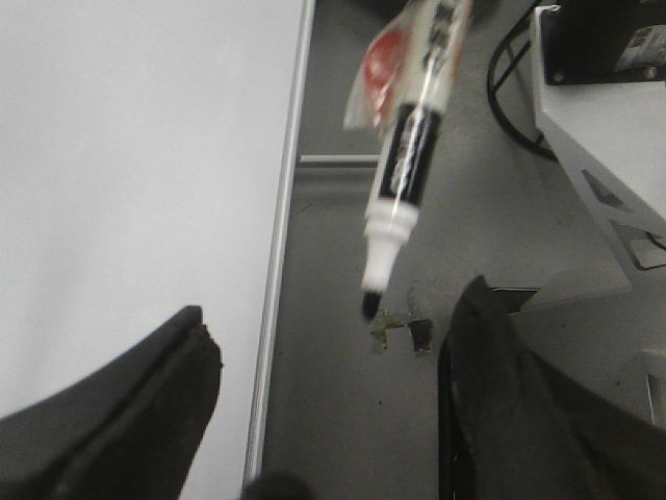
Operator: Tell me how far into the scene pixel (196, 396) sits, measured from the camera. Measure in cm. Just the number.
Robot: 10.2
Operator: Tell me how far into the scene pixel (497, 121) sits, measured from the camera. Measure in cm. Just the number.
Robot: 121.8
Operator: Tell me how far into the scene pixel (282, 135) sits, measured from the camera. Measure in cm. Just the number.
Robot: 53.7
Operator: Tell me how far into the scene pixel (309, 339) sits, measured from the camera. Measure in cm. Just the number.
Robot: 107.1
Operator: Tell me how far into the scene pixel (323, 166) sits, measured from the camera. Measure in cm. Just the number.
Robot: 118.8
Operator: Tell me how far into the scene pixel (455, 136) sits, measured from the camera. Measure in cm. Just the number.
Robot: 121.7
